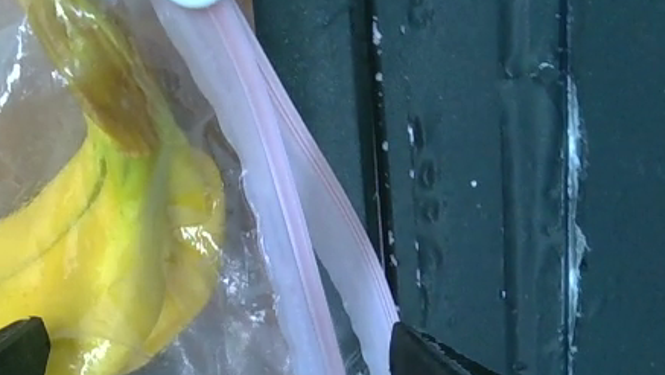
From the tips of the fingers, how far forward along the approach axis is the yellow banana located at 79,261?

The yellow banana located at 79,261 is 19 mm ahead.

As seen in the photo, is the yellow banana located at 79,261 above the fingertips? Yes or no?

Yes.

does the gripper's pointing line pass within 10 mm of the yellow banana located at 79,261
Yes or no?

no

